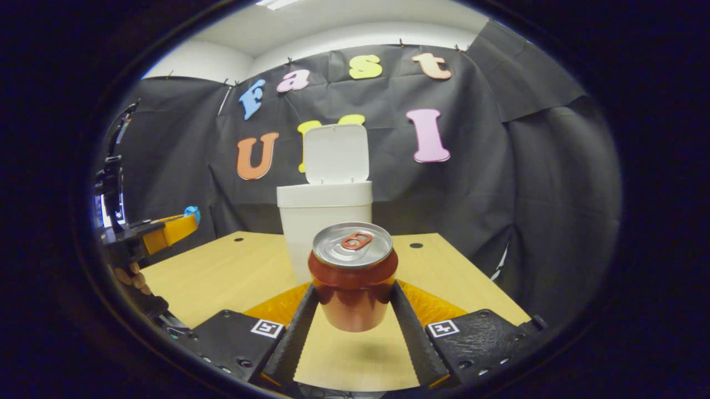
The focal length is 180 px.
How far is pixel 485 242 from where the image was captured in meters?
0.688

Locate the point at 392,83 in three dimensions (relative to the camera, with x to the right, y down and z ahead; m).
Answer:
(0.184, -0.728, 0.716)

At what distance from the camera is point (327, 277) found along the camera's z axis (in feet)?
0.303

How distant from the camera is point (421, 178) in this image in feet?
2.422

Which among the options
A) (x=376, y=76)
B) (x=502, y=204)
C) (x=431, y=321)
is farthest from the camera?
(x=376, y=76)

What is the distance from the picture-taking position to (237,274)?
0.433 m

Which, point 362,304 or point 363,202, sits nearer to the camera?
point 362,304

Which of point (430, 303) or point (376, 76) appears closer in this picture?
point (430, 303)

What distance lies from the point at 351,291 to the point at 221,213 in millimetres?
1234

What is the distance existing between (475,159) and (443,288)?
667mm

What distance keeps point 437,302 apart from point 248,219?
3.540 feet

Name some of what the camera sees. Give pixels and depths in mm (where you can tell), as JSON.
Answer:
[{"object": "blue paper", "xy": [191, 211]}, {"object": "red pop can", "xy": [353, 277], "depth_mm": 89}, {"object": "bin", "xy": [324, 221], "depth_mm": 328}]

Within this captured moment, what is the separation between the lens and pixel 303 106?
0.806 m

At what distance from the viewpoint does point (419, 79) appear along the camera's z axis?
26.23 inches

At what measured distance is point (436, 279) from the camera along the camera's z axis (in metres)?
0.401

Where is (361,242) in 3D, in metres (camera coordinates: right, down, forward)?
(0.002, 0.026, 0.105)

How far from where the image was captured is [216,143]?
855 mm

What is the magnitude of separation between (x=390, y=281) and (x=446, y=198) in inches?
29.56
